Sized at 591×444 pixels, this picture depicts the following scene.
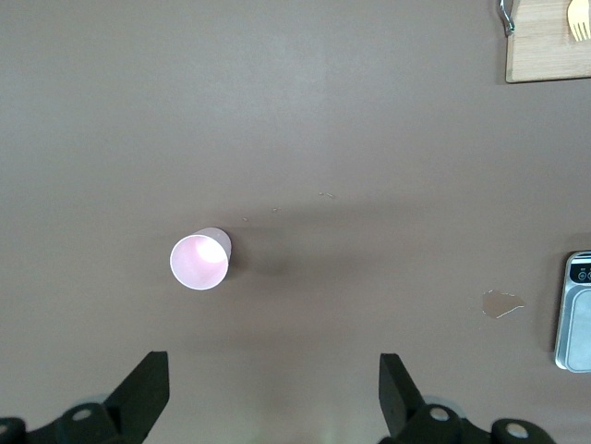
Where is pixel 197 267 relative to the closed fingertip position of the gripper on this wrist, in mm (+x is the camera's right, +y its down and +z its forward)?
(-136, -2, 354)

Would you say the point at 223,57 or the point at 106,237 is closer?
the point at 223,57

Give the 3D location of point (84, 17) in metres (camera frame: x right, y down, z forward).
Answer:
(-0.283, -0.276, 0.470)

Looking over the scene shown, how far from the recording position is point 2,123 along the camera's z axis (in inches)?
19.76

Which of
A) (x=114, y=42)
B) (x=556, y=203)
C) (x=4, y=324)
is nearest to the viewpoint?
(x=114, y=42)

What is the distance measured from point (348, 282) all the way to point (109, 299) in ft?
1.26

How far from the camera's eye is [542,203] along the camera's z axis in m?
0.54

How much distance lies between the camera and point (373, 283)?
0.57 m

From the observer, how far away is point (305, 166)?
522 millimetres

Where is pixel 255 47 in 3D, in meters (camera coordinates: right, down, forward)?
(-0.058, -0.241, 0.482)

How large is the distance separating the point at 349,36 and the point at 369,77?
0.195 feet

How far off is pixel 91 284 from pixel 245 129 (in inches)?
13.59

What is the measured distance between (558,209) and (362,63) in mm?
370

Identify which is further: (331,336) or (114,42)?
(331,336)

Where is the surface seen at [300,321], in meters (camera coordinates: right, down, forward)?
(0.004, 0.155, 0.582)

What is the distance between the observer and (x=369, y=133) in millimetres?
511

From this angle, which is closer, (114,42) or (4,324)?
(114,42)

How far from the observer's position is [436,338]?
0.59 m

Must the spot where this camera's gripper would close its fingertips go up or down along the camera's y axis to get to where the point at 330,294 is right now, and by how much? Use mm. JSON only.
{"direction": "down", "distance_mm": 47}

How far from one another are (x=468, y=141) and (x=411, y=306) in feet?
0.88

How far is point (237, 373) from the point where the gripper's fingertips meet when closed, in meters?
0.49

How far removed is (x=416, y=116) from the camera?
19.91 inches

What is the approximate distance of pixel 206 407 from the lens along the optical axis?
2.034 ft

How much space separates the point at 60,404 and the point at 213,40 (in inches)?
25.54

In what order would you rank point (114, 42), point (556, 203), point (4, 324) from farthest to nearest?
point (4, 324) → point (556, 203) → point (114, 42)

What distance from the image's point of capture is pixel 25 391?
609mm

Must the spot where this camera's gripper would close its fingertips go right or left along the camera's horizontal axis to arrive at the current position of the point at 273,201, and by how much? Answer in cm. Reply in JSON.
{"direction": "left", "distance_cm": 2.6}
